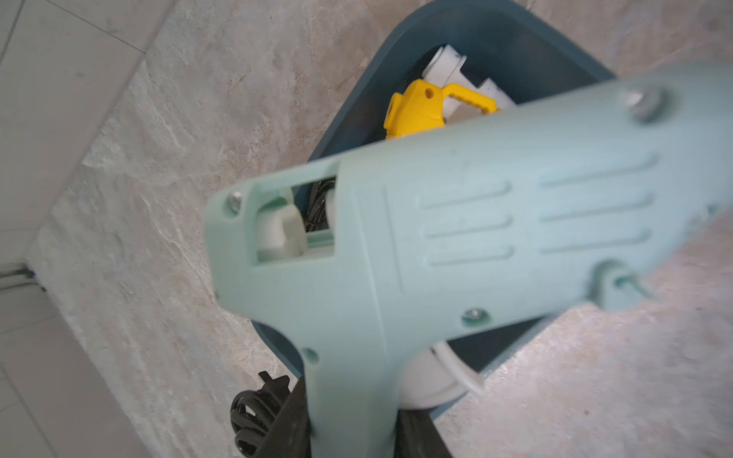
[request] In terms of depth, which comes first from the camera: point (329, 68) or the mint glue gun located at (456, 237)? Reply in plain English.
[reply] In the depth comparison of point (329, 68) and the mint glue gun located at (456, 237), the closer one is the mint glue gun located at (456, 237).
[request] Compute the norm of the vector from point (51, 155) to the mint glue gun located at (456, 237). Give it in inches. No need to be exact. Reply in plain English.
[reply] The direct distance between point (51, 155) and the mint glue gun located at (456, 237) works out to 18 in.
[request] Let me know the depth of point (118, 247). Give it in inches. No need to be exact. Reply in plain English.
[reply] The camera sees point (118, 247) at a depth of 12 in.
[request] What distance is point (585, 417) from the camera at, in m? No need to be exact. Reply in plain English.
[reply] Relative to the camera, point (585, 417) sits at a depth of 0.20 m.
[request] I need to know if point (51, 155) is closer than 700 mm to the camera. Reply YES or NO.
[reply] YES
